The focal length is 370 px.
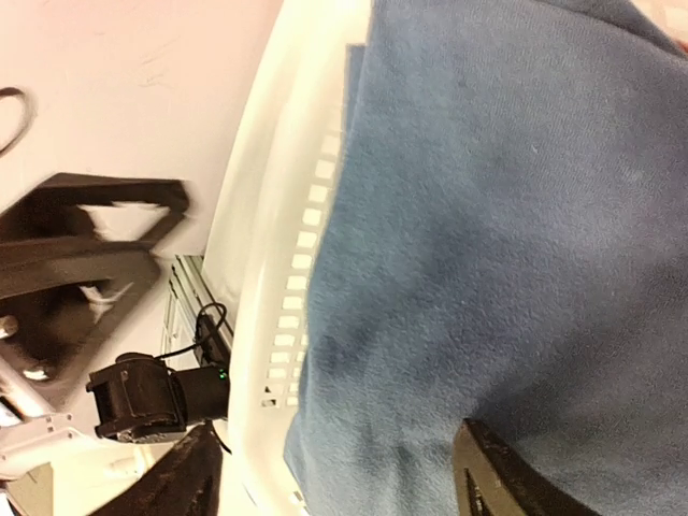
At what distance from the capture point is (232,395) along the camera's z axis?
0.619 feet

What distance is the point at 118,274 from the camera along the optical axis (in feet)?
0.324

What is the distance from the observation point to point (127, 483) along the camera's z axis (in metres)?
0.654

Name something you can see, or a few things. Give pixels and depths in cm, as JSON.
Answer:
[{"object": "cloth", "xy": [484, 215], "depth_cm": 9.7}]

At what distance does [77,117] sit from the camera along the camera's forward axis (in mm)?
298

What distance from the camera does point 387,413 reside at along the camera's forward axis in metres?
0.111

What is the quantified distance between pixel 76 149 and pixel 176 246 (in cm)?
18.5

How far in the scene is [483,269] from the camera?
97mm

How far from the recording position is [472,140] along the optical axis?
97mm

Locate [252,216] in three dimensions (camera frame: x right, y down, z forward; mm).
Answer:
(-87, -44, 374)

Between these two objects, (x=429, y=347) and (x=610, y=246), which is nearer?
(x=610, y=246)

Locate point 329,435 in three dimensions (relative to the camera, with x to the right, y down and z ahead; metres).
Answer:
(-0.003, 0.065, 0.126)

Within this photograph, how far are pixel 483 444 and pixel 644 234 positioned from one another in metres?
0.064

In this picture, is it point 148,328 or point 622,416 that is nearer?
point 622,416

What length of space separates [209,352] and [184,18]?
0.369 m

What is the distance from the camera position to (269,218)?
15.3cm

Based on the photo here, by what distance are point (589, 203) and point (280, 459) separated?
0.195 metres

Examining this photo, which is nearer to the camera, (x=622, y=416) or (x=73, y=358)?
(x=622, y=416)
